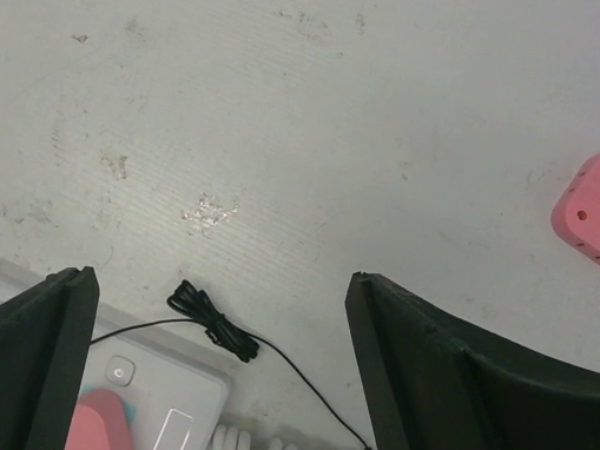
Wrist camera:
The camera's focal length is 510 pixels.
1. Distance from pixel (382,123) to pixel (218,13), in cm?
Around 13.5 cm.
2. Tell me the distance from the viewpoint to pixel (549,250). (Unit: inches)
Around 13.4 in.
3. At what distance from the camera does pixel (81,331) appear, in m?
Around 0.133 m.
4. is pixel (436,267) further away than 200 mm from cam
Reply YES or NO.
YES.
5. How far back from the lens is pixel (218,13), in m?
Around 0.346 m.
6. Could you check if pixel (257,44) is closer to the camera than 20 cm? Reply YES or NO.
NO.
